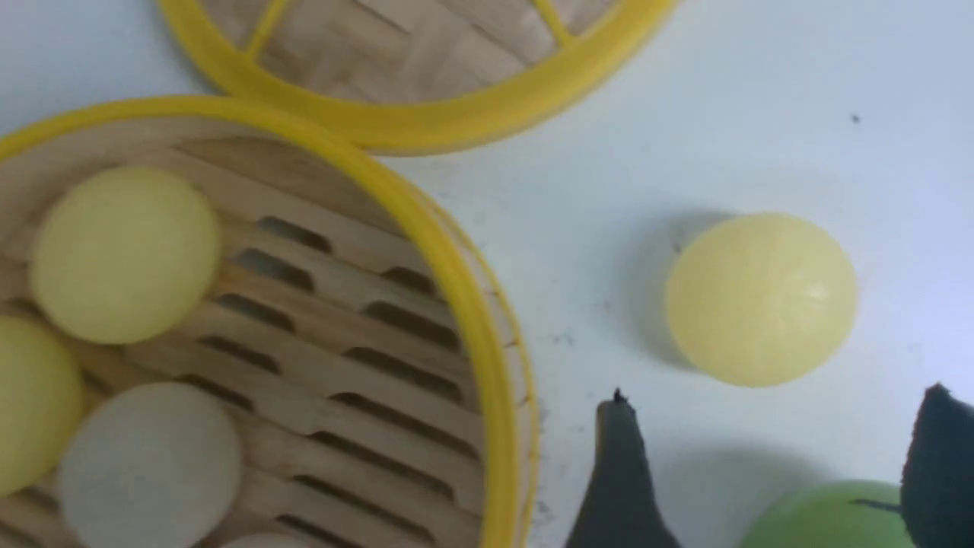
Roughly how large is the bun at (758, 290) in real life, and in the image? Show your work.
Real size ~ 5.1 cm
Endpoints: (746, 215), (775, 385)
Size in the image = sqrt((775 - 746)**2 + (385 - 215)**2) = 172 px
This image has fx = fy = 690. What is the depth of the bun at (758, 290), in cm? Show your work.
Depth = focal length * real size / size in the image = 690 * 5.1 / 172 = 20.5 cm
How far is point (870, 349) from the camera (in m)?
0.230
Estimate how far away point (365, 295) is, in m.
0.227
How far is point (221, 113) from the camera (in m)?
0.200
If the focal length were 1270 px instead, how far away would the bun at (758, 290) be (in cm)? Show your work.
Depth = focal length * real size / size in the image = 1270 * 5.1 / 172 = 37.7 cm
